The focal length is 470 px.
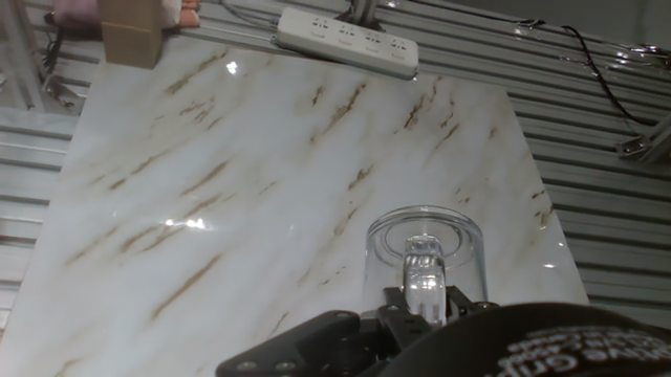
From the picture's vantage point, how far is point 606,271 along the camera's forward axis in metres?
0.605

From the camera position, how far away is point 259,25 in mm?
737

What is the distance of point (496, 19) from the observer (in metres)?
0.928

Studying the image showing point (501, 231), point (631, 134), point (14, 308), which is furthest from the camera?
point (631, 134)

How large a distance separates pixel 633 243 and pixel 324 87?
1.568ft

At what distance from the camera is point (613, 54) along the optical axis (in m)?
0.957

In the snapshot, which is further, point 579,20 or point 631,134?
point 579,20

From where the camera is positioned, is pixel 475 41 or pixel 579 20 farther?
pixel 579 20

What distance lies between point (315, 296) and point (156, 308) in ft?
0.497

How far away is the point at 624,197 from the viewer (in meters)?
0.701

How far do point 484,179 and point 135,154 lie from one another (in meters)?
0.444

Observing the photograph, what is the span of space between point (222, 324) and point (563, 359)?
0.408m

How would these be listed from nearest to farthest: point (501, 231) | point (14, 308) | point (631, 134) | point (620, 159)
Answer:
point (14, 308)
point (501, 231)
point (620, 159)
point (631, 134)

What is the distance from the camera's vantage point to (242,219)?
1.715 feet

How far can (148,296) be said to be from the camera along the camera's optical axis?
448 millimetres

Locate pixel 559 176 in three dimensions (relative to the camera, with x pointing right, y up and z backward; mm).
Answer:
(316, 20, -693)

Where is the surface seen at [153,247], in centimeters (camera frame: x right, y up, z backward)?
(-19.0, -5.8, -47.9)

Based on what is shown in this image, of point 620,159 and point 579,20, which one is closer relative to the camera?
point 620,159

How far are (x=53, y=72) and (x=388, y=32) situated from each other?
19.90 inches

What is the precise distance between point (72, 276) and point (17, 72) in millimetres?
237

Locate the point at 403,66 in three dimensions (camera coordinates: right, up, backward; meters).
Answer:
(0.094, 0.192, -0.732)

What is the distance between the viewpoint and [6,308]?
0.417m

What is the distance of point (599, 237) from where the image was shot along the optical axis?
0.638m
